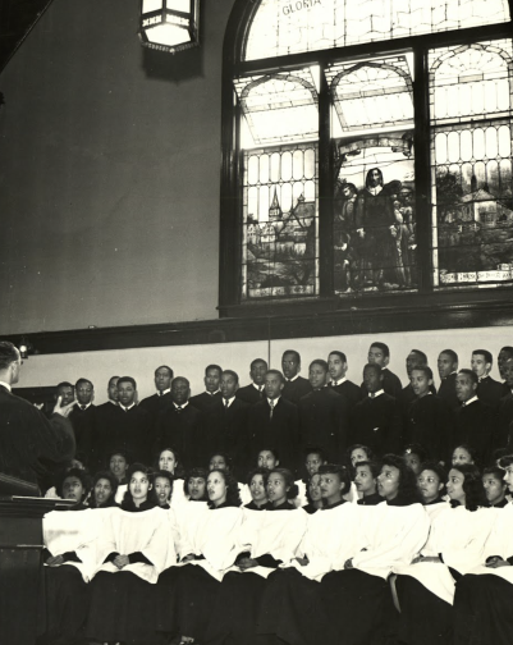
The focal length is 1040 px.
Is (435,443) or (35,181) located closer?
(435,443)

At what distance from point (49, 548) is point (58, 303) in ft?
14.2

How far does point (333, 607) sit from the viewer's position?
6654 millimetres

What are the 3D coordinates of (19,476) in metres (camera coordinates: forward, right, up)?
(5.22, -1.18, -0.77)

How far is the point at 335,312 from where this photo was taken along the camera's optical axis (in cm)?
1052

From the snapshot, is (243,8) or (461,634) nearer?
(461,634)

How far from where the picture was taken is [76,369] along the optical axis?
11.5 m

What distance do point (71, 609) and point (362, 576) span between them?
228 centimetres

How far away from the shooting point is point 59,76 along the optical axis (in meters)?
12.4

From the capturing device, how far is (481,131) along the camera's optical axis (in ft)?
34.8

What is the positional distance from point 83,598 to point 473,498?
9.72 feet

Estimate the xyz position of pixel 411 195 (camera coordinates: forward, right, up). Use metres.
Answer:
(10.79, 1.62, 1.33)

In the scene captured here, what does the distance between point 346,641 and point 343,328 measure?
4414 millimetres

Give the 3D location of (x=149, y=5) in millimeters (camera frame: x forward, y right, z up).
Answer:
(6666, -695, 2047)

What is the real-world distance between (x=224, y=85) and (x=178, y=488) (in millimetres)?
4898

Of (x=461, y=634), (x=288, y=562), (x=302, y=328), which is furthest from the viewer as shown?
(x=302, y=328)

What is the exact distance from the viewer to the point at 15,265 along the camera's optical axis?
40.3 feet

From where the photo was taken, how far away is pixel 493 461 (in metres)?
8.54

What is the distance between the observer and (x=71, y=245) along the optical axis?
1203 cm

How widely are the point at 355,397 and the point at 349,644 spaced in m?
3.29

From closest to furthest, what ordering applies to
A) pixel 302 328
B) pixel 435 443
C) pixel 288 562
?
pixel 288 562, pixel 435 443, pixel 302 328

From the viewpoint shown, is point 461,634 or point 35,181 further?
point 35,181

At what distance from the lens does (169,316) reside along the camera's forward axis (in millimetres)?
11449
